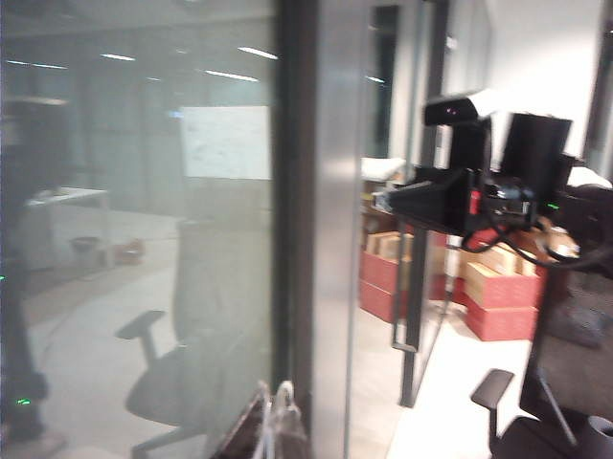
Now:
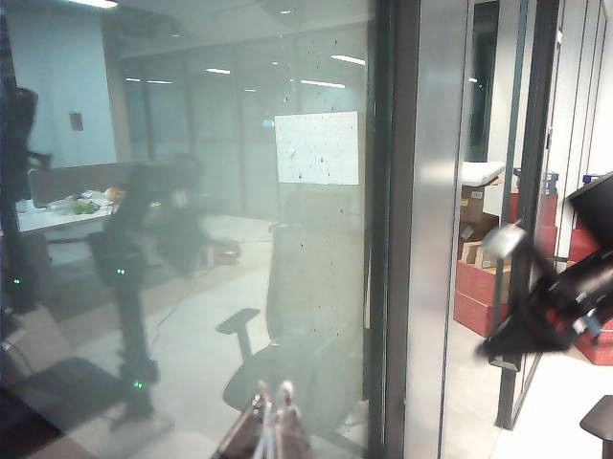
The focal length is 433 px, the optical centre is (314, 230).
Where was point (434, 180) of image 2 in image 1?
[336, 175]
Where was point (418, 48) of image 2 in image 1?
[324, 48]
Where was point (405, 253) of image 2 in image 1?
[314, 248]
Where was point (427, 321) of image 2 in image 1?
[333, 312]
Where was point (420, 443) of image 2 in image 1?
[329, 428]
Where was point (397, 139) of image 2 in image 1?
[305, 136]
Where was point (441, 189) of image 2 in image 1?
[343, 184]
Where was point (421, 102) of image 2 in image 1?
[328, 101]
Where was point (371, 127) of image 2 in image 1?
[280, 123]
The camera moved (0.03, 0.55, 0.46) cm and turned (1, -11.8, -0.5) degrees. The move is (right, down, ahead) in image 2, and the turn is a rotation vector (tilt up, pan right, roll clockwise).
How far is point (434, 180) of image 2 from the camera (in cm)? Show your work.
Same point in image 1: (336, 175)
Lens distortion: small
Without the rotation = (336, 175) rotated by (-1, 11.8, 0.5) degrees = (428, 182)
Disparity in x = 428 − 434 = -6 px, too small to triangulate
Depth by eye ≈ 78.9 cm
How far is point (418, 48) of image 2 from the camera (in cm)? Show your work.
Same point in image 1: (324, 48)
Lens distortion: small
Without the rotation = (324, 48) rotated by (-1, 11.8, 0.5) degrees = (416, 53)
Disparity in y = 53 − 48 = 5 px, too small to triangulate
Depth by eye ≈ 67.8 cm
